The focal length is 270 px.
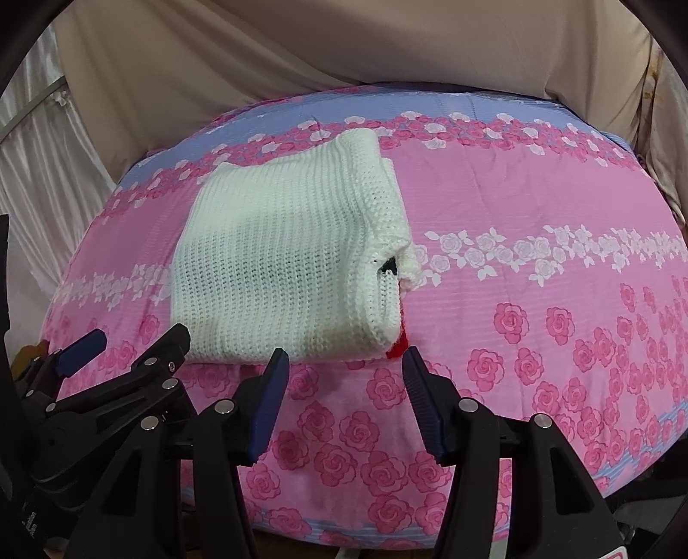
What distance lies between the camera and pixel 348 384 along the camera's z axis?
20.3cm

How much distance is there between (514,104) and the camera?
393 millimetres

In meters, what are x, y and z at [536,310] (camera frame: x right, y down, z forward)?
(0.179, 0.021, 0.201)

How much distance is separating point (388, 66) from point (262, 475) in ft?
2.37

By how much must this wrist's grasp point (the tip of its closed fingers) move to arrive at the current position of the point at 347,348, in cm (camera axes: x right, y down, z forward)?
(0.0, 0.2, 3.9)

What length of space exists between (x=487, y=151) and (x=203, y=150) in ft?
1.85

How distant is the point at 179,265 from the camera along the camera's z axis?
0.722 ft

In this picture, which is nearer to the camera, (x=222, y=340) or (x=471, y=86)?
(x=222, y=340)

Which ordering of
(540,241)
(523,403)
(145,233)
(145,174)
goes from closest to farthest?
(523,403) → (540,241) → (145,233) → (145,174)

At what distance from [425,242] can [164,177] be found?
569 mm

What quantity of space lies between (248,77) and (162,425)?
29.09 inches

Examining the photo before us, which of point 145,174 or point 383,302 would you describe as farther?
point 145,174

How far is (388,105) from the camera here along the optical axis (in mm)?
428

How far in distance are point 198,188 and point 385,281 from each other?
0.38m

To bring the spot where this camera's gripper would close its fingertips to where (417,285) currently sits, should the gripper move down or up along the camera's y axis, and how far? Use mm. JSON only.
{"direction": "up", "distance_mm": 39}

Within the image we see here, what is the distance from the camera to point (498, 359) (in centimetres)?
19.0

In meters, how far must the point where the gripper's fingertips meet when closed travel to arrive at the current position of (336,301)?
0.06

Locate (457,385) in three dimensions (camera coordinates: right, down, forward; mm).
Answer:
(89, 77, 188)

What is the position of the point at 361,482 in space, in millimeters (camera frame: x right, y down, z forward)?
(13, 146, 160)

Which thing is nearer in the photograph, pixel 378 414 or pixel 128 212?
pixel 378 414

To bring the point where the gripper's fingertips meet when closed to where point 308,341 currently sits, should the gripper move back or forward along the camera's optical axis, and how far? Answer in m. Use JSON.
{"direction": "forward", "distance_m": 0.048}

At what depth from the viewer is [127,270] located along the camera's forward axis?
32.1 cm

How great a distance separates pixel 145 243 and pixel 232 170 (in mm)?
222

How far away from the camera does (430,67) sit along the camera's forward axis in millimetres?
406

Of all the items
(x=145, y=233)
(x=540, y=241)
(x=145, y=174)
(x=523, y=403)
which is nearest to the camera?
(x=523, y=403)

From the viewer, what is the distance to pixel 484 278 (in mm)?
227

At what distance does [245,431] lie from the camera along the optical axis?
6.9cm
